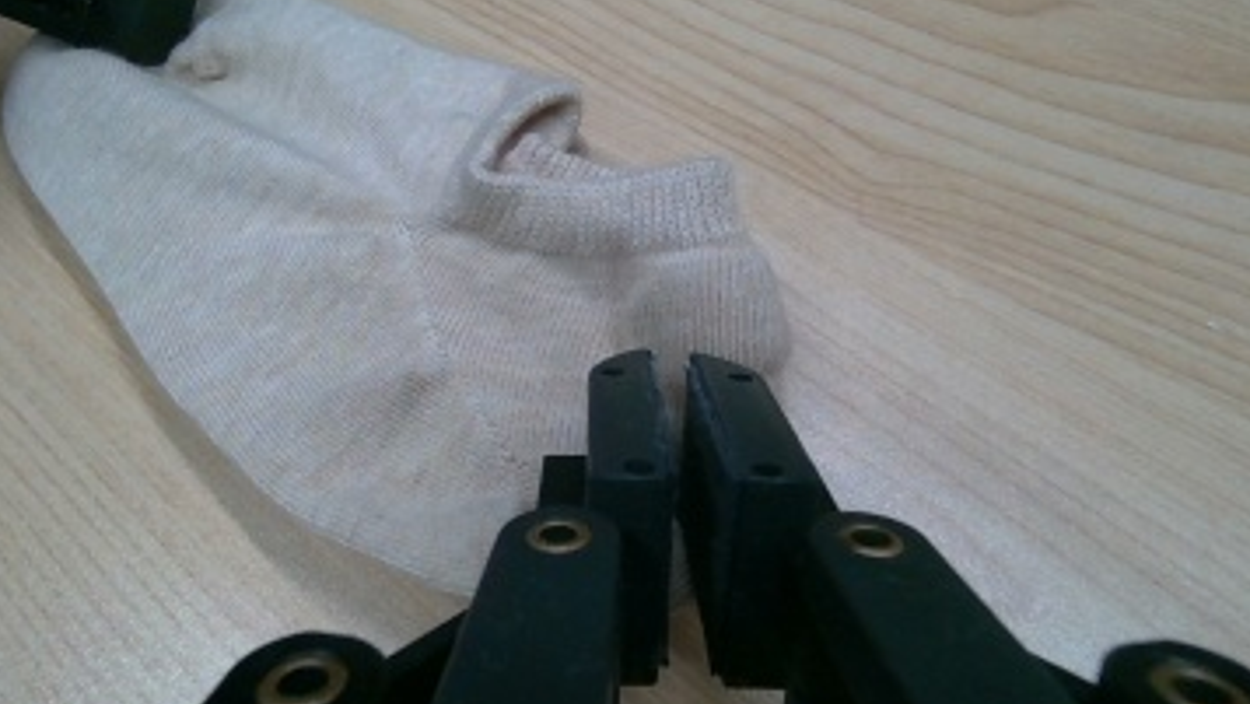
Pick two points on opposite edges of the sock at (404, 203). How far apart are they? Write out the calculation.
True size ≈ 9.4 cm
Edges: (158, 382), (570, 84)
Size in pixels = √((570 − 158)² + (382 − 84)²) = 508 px
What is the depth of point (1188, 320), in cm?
12.3
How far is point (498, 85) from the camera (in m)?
0.155
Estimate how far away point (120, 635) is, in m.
0.110
